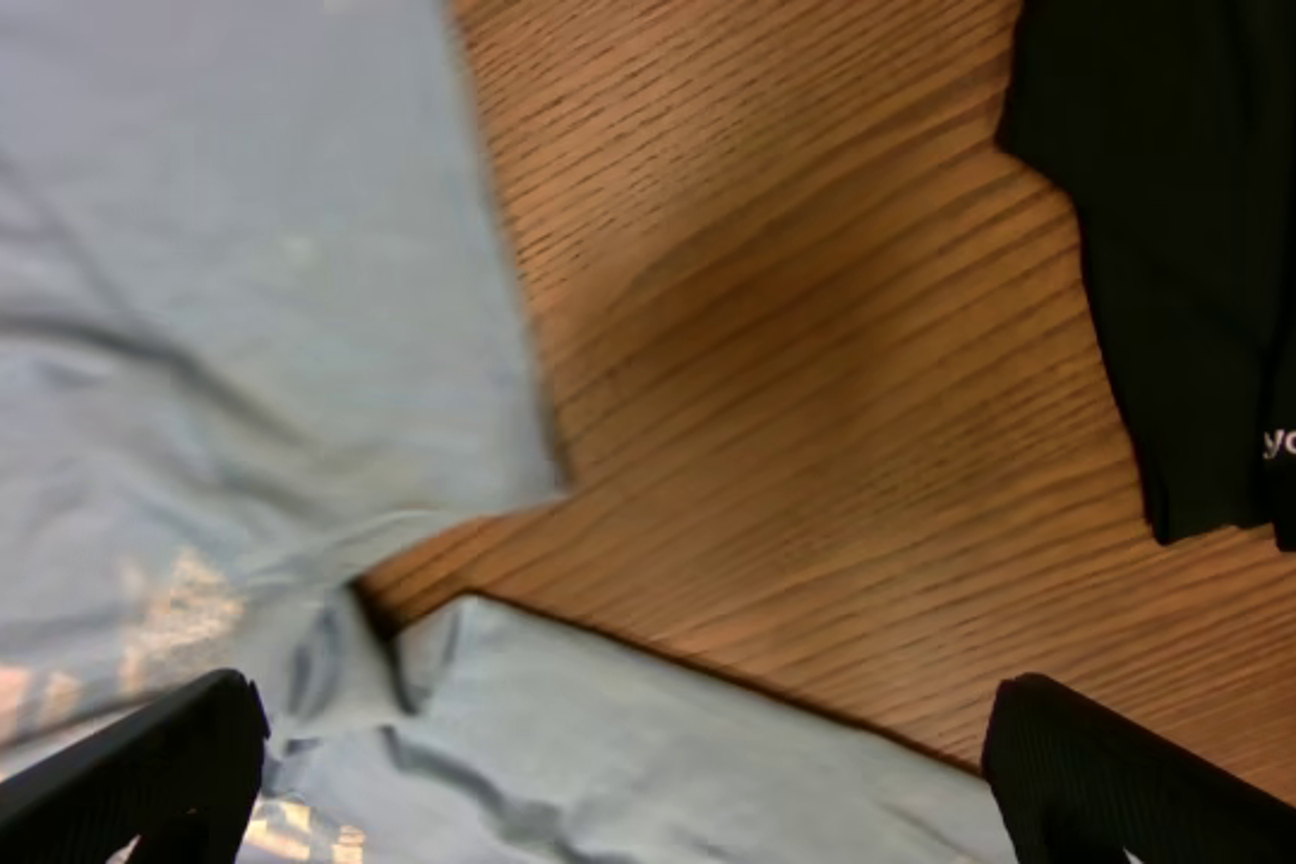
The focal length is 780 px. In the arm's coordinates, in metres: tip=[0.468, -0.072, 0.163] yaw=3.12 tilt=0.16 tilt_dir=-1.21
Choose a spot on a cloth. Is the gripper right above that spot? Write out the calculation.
Cloth: pixel (202, 399)
Going straight down, the gripper lands at: (657, 392)
Error right in the image ≈ -0.158 m
Error up in the image ≈ -0.005 m
Image right, in the arm's axes = (cos(yaw), sin(yaw)) = (cos(3.12), sin(3.12)) = (-1.000, 0.022)
Image up, in the arm's axes = (-sin(yaw), cos(yaw)) = (-0.022, -1.000)
Move = error right * image right + error up * image up = -0.158 * (-1.000, 0.022) + (-0.005) * (-0.022, -1.000) = (0.158, 0.002) m
New position = tip + move = (0.468, -0.072) + (0.158, 0.002) = (0.626, -0.070) m
Distance to move = sqrt(0.158^2 + 0.002^2) = 0.158 m
Lined up (within 0.02 m)? 0.158 >= 0.02, so no
